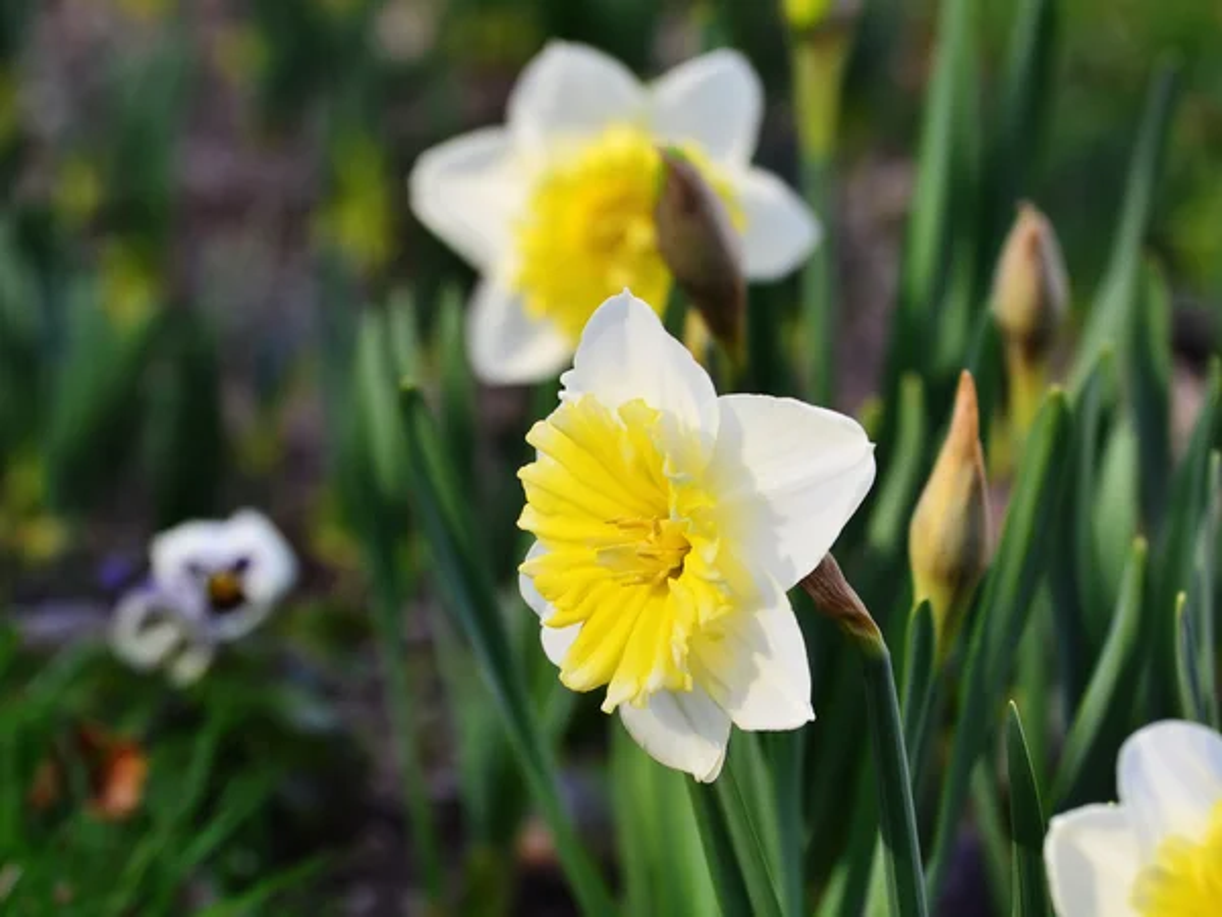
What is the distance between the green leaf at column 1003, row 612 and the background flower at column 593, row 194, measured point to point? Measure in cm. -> 16.3
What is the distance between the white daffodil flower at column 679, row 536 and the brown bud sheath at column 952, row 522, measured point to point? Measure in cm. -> 6.0
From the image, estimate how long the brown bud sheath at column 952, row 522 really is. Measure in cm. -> 5.2
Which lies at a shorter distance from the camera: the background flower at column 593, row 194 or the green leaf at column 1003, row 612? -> green leaf
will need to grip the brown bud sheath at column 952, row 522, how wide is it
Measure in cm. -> 1.4
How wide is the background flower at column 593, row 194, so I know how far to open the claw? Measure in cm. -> 8.2
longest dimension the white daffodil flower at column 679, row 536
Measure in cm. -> 8.0
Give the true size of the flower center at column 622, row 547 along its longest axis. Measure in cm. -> 5.2
